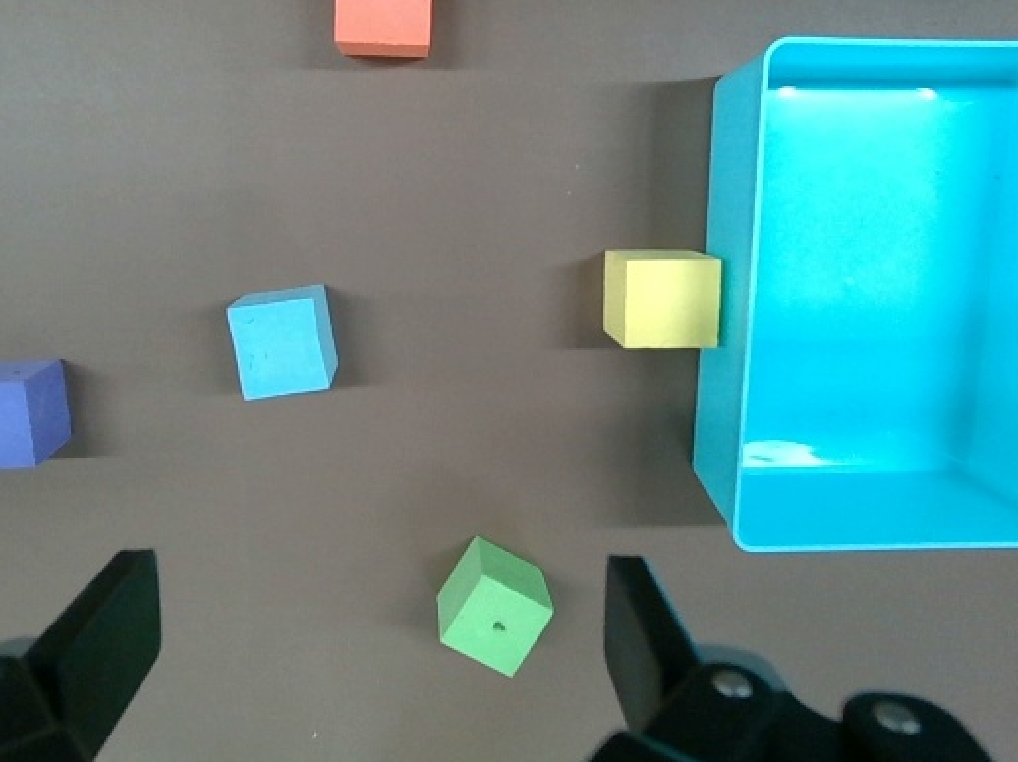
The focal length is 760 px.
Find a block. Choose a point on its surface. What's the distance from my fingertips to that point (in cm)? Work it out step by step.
Where the fingertips would meet: at (389, 572), depth ≈ 16.4 cm
Block: at (494, 598), depth ≈ 52.7 cm
Ahead = object depth - fingertip depth = 52.7 - 16.4 = 36.3 cm
Right of the fingertips ≈ 4.9 cm
Down from the fingertips ≈ 15.1 cm
Total distance = √(ahead² + right² + down²) = √(36.3² + 4.9² + 15.1²) = 39.6 cm
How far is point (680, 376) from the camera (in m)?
0.570
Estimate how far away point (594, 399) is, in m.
0.571
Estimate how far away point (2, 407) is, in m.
0.498
